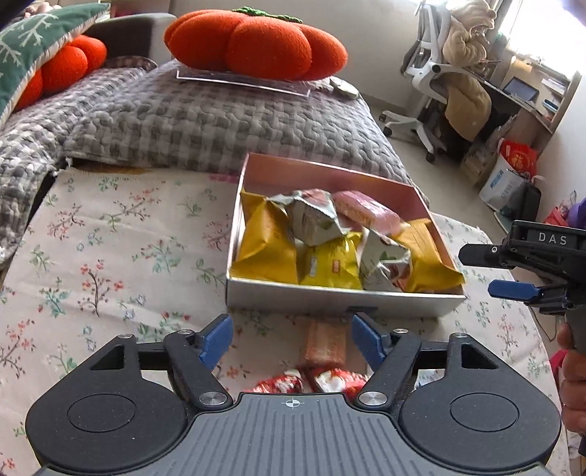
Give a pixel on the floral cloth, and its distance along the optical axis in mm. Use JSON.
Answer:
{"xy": [121, 234], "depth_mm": 250}

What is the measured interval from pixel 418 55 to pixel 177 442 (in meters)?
1.92

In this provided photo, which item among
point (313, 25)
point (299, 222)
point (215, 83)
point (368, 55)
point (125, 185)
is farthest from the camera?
point (368, 55)

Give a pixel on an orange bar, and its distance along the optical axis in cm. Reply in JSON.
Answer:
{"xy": [325, 344], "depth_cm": 21.9}

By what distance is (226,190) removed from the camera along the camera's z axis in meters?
0.34

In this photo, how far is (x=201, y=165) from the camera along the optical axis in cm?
34.7

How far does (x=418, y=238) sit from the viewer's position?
293 millimetres

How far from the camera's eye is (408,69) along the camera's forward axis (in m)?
1.31

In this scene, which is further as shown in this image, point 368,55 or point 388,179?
point 368,55

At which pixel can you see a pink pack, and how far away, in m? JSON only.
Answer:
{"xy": [366, 210], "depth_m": 0.311}

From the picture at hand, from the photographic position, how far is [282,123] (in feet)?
1.17

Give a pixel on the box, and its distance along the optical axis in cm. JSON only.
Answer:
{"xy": [340, 297], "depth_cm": 22.8}

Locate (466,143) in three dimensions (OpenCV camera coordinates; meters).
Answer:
(1.270, -0.800, 1.585)

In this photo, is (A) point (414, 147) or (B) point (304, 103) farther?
(A) point (414, 147)

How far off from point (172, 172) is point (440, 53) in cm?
160.2

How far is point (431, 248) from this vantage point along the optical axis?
27.8 centimetres

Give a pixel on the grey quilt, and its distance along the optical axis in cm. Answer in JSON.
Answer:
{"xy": [205, 121], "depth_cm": 32.4}

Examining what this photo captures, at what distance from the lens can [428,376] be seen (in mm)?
208

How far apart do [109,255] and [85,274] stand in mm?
32

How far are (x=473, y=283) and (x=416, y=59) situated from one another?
161.9cm

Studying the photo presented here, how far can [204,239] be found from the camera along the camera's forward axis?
0.28 meters

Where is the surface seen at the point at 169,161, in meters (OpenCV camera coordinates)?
(-0.171, -0.127, 0.335)
